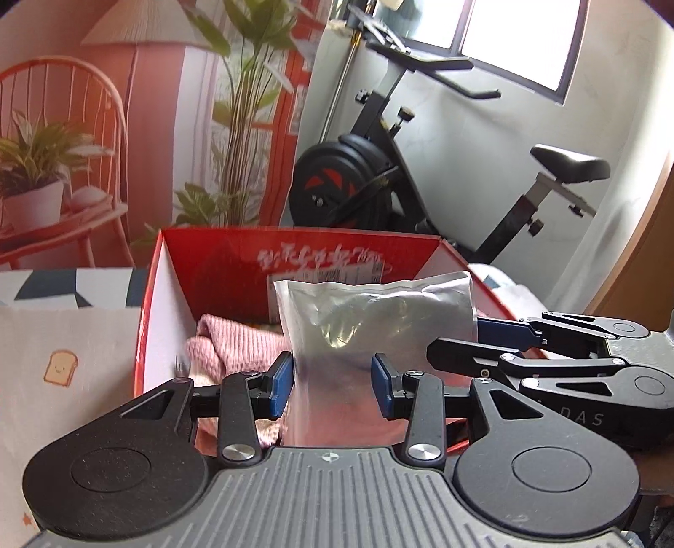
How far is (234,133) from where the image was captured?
68.8 centimetres

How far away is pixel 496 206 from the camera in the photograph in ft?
3.400

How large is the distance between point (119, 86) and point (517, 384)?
0.708 m

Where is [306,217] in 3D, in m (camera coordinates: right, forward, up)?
(-0.102, 1.261, 0.272)

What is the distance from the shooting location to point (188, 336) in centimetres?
27.1

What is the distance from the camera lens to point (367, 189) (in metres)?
1.029

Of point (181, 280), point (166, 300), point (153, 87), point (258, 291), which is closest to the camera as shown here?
point (166, 300)

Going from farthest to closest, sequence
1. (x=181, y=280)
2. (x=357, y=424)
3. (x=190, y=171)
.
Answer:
(x=190, y=171) > (x=181, y=280) > (x=357, y=424)

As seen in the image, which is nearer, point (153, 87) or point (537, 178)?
point (153, 87)

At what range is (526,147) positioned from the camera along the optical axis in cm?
88.6

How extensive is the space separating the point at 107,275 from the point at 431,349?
424 mm

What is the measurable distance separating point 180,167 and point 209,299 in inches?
19.33

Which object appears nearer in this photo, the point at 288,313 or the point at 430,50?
the point at 288,313

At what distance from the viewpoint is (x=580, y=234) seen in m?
0.868

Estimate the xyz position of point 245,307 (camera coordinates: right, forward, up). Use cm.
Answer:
(-9.0, 32.4, -2.4)

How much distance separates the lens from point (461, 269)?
328 millimetres

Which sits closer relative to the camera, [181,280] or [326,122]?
[181,280]

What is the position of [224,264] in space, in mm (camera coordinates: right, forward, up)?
(-101, 287, 19)

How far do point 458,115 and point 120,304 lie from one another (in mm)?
1214

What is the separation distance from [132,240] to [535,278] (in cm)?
132.3

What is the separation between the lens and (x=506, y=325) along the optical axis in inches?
7.21

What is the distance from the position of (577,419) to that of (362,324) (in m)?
0.117

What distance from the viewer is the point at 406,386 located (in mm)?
104
